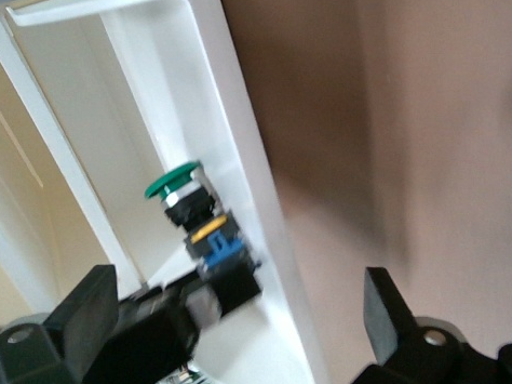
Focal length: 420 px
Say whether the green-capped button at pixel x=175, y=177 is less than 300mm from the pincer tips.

yep

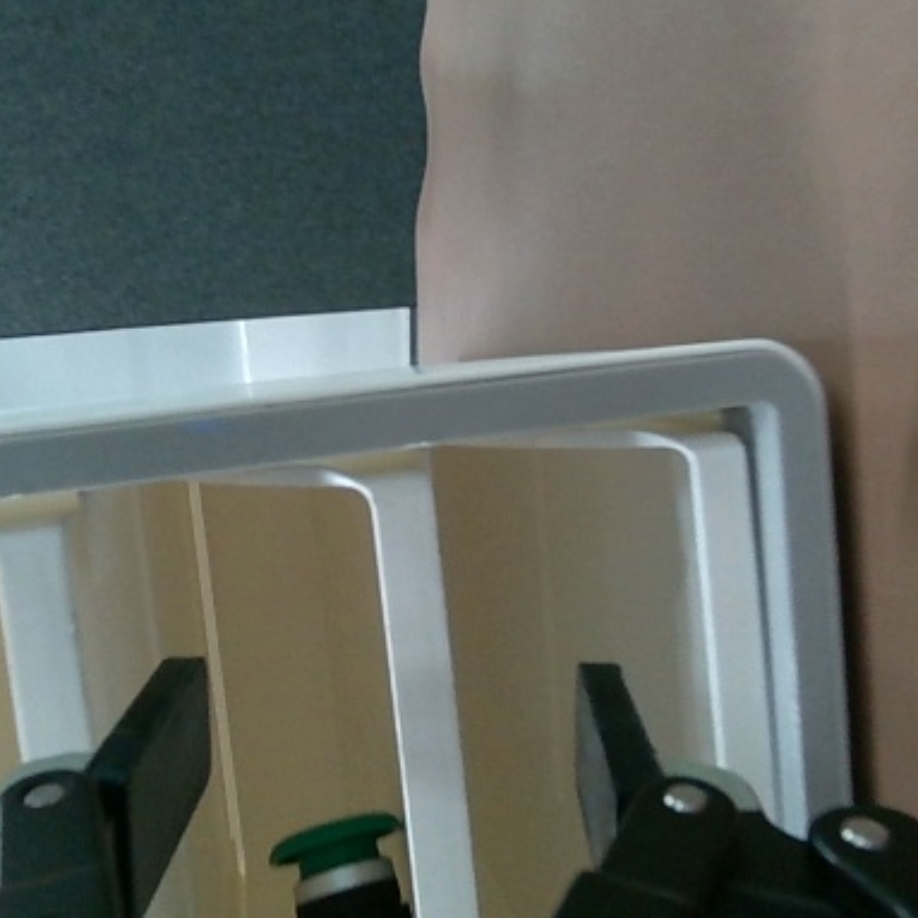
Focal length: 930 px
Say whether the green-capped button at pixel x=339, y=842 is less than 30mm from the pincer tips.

nope

